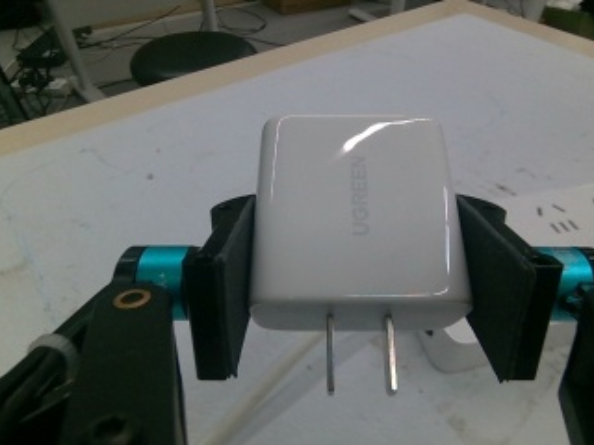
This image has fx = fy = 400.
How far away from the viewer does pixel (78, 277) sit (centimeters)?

I'd say 24.3 cm.

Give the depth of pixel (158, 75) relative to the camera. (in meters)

That's 0.928 m.

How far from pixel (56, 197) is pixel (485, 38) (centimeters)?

Just about 51.6 cm.

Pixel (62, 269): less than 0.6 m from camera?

yes

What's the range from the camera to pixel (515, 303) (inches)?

2.8 in.

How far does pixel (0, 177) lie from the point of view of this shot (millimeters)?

About 308 mm.

